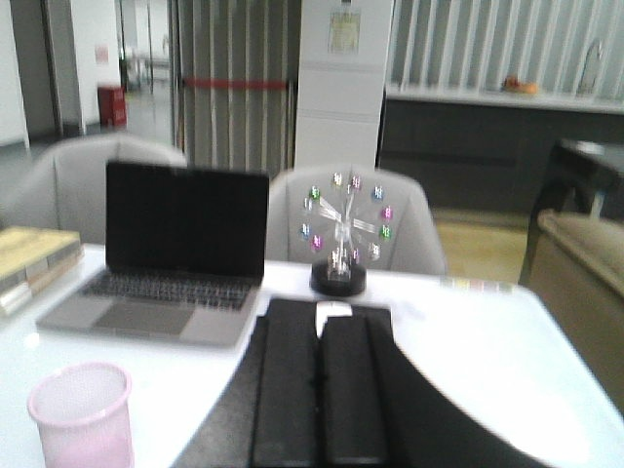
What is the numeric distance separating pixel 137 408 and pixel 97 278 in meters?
0.35

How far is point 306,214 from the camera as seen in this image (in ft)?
3.68

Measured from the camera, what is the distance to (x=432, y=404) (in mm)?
80

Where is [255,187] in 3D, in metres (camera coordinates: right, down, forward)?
(-0.095, -0.063, 0.857)

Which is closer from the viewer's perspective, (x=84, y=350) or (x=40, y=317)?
(x=84, y=350)

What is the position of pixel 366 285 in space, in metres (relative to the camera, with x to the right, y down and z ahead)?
(0.106, 0.116, 0.892)

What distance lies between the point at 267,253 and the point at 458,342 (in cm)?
49.1

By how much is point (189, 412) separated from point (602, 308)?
3.841 feet

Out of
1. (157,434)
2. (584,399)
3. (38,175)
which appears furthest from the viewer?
(38,175)

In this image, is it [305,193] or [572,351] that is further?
[305,193]

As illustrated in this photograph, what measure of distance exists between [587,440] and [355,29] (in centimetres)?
301.6

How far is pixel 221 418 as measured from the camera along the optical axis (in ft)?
0.26

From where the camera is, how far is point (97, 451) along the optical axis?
44.8 centimetres

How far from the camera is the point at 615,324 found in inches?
48.19

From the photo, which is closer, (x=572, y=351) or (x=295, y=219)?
(x=572, y=351)

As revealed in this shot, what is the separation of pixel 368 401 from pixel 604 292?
1451 millimetres

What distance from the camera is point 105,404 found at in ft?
1.67

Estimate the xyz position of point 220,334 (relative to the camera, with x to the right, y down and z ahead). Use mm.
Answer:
(-132, 167, 718)

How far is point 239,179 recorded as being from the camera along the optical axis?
33.73 inches

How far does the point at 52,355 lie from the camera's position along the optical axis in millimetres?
668

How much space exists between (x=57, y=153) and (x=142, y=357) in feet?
2.66

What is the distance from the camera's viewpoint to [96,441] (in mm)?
442

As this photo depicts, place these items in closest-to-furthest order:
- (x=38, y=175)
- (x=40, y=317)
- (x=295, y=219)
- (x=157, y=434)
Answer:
(x=157, y=434) < (x=40, y=317) < (x=295, y=219) < (x=38, y=175)
